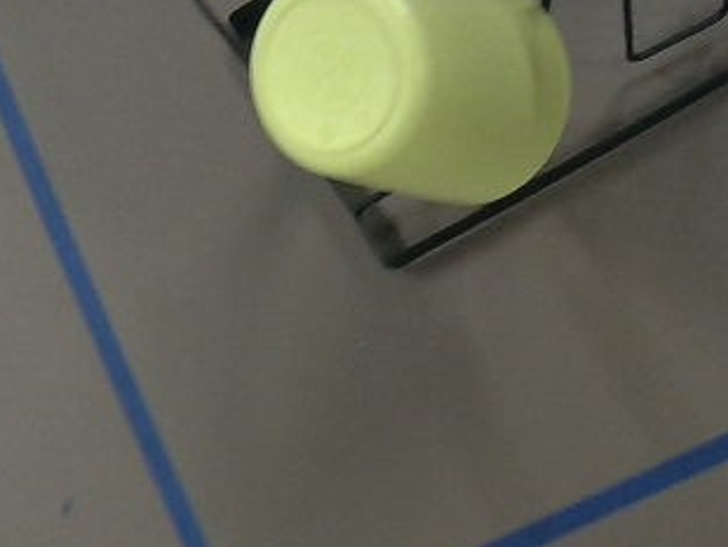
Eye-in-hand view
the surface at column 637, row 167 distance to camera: 44.1 centimeters.
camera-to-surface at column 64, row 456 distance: 46.5 centimeters.
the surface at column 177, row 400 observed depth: 46.0 centimeters.
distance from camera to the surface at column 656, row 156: 44.0 centimeters.
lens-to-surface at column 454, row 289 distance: 44.6 centimeters.
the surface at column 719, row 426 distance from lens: 41.2 centimeters.
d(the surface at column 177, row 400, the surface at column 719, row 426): 22.1 centimeters.
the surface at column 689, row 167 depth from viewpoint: 43.6 centimeters.
